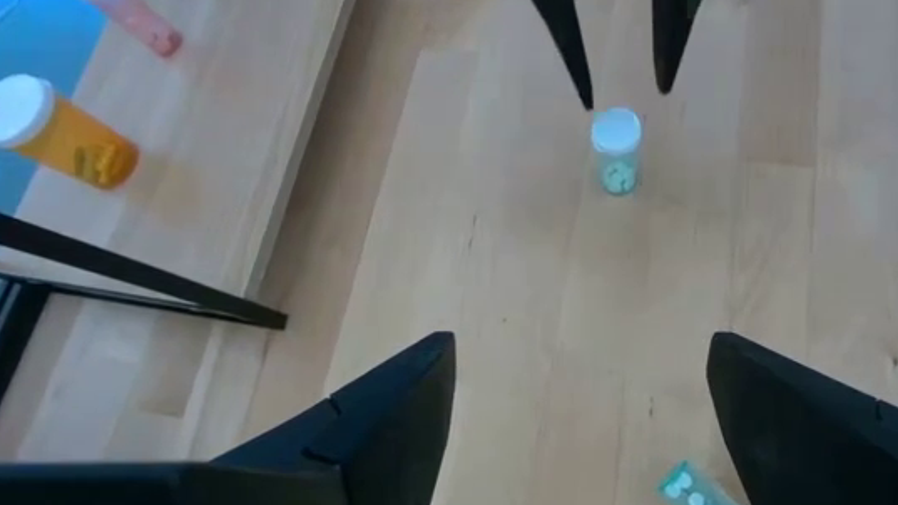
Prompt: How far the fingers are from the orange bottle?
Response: Around 369 millimeters to the orange bottle.

